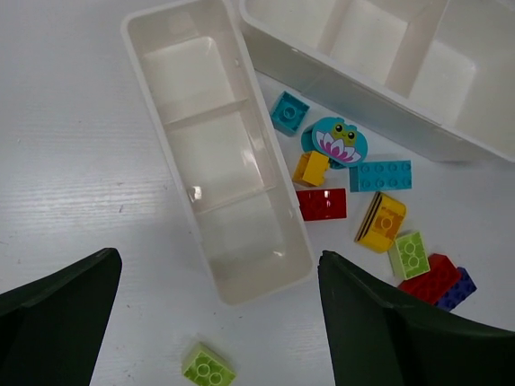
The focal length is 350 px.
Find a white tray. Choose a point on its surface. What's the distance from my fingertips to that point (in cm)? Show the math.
Where the fingertips would meet: pixel (213, 258), depth ≈ 14.9 cm
White tray: pixel (186, 47), depth ≈ 35.1 cm
Forward = object depth - fingertip depth = 35.1 - 14.9 = 20.2 cm
Right of the fingertips ≈ -3.5 cm
Down from the fingertips ≈ -18.9 cm
Distance = √(forward² + right² + down²) = √(20.2² + (-3.5)² + (-18.9)²) = 27.9 cm
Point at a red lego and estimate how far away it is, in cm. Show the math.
Pixel: (318, 204)
Opposite edges: (321, 190), (323, 219)
Size in pixels = √((323 - 321)² + (219 - 190)²) = 29 px
Physical size ≈ 3.1 cm
Distance = focal length × physical size / size in pixels = 350 × 3.1 / 29 = 37.4 cm
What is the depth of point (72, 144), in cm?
34.3
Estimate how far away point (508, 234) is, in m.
0.426
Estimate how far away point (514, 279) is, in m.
0.431
